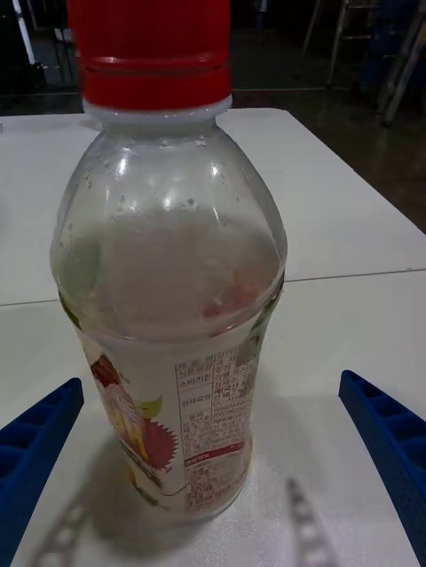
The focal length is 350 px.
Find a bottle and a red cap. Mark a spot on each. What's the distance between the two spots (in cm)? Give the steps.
Bottle: pixel (170, 267), depth ≈ 8.0 cm
Red cap: pixel (139, 56), depth ≈ 6.4 cm
Gap across the image ≈ 3.9 cm
Depth gap = 8.0 − 6.4 = 1.6 cm
Straight-line distance = √(gap across the image² + depth gap²) = √(3.9² + 1.6²) = 4.2 cm
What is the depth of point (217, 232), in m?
0.081
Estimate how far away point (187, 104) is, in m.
0.070
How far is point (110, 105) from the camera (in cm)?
7.1
